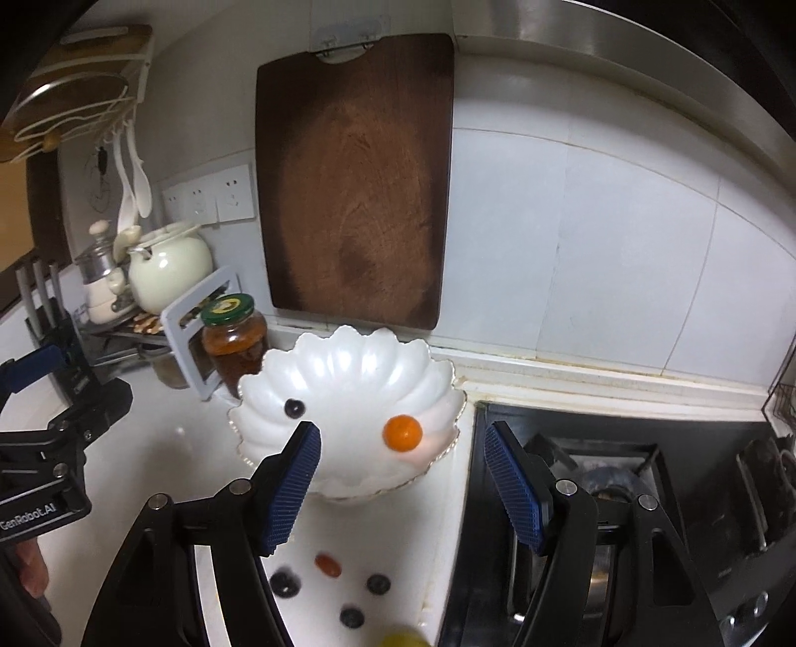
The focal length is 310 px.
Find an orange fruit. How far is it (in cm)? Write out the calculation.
Location: (402, 434)
Endpoints: (382, 433), (422, 433)
Span in pixels = 422 - 382 = 40 px
Physical span ≈ 4.6 cm
Depth = focal length * physical span / span in pixels = 310 * 4.6 / 40 = 35.6 cm
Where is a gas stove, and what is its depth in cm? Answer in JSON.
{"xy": [485, 596], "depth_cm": 20.5}
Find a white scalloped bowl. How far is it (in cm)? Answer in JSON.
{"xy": [352, 380], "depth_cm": 45.2}
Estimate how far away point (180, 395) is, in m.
0.426
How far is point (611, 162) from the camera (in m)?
0.260
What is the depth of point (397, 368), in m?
0.452
